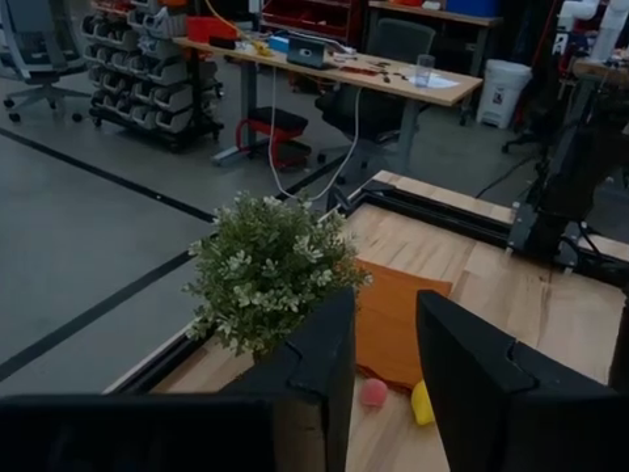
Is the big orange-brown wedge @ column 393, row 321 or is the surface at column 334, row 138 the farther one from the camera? the surface at column 334, row 138
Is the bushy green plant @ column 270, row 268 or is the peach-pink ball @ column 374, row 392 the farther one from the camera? the peach-pink ball
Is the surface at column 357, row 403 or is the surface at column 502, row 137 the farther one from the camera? the surface at column 502, row 137
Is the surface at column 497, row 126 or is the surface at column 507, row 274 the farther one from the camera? the surface at column 497, row 126
